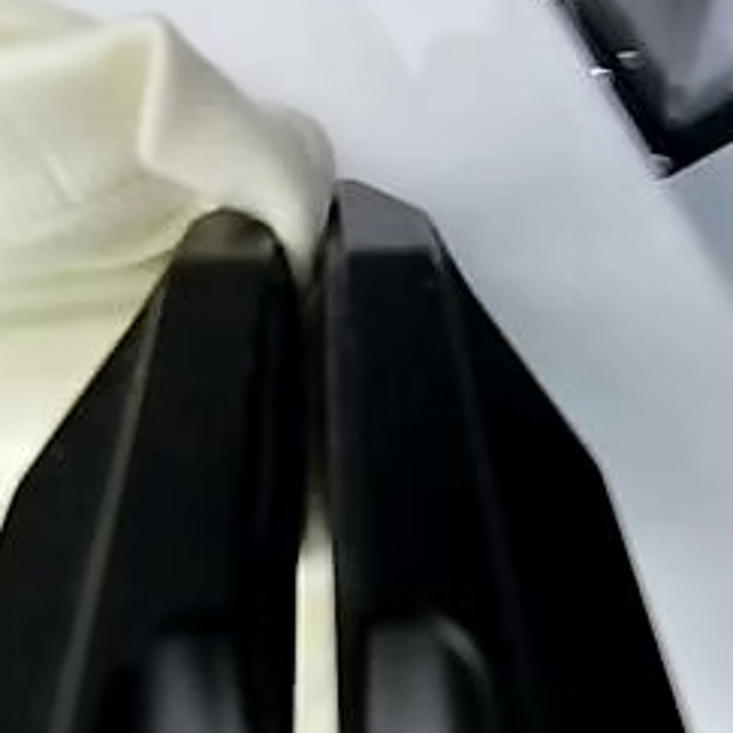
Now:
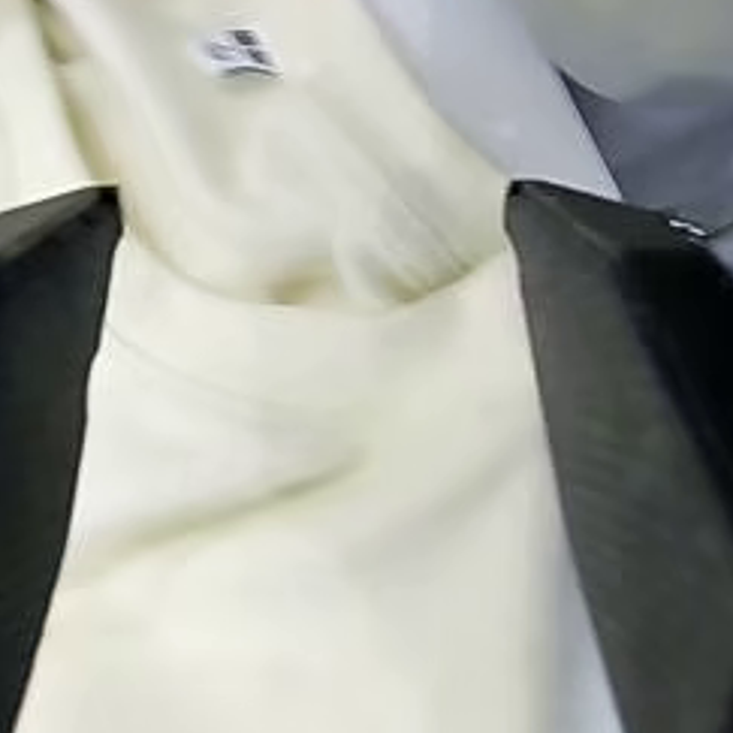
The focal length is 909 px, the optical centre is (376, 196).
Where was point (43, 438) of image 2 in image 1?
on the gripper
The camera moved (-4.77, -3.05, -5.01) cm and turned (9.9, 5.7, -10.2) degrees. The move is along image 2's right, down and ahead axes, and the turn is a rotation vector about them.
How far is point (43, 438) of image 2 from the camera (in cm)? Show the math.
Same point in image 1: it moves with the camera, so can't triangulate
Estimated depth ≈ 8.0 cm
